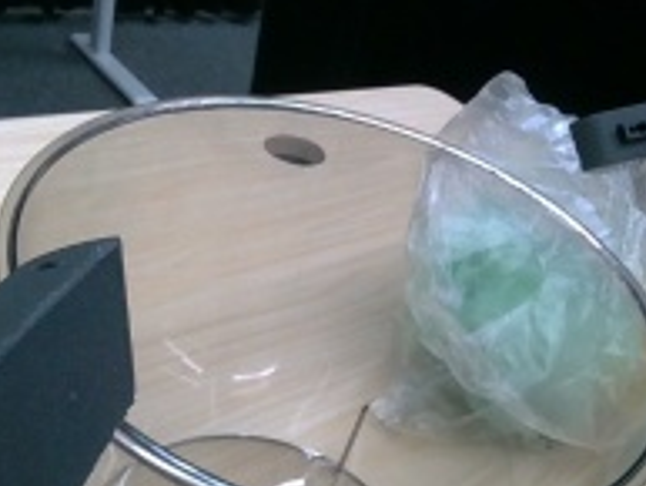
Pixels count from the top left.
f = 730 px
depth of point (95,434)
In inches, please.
Roughly 3.4 in.

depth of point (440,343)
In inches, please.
Roughly 9.1 in.

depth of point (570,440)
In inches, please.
Roughly 7.5 in.

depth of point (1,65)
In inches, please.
Roughly 81.0 in.

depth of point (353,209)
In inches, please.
Roughly 9.5 in.

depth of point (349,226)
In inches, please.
Roughly 9.6 in.

